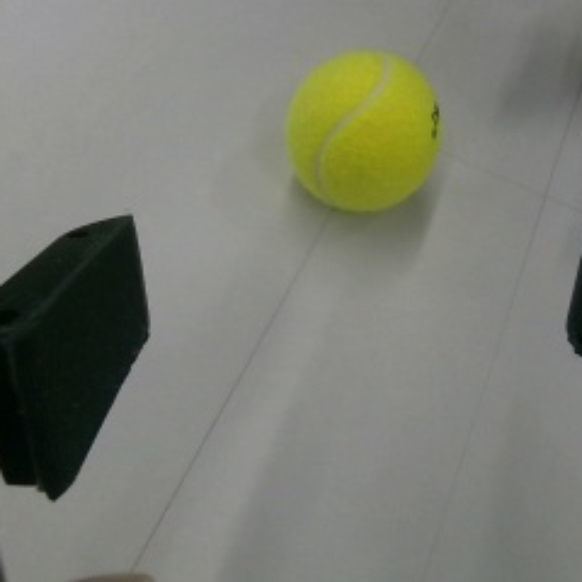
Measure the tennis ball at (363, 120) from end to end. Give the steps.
Actual size ≈ 6.2 cm
Edge pixels: (363, 52), (363, 209)
Size in the image = 209 - 52 = 157 px
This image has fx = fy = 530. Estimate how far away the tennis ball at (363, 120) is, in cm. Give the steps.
Distance from the camera = focal length · actual size / size in the image = 530 · 6.2 / 157 = 20.9 cm
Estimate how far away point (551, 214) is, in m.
0.266
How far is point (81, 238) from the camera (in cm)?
8.8
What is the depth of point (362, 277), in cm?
23.5
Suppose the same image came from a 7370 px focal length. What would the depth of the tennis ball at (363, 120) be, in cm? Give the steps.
Distance from the camera = focal length · actual size / size in the image = 7370 · 6.2 / 157 = 291.0 cm
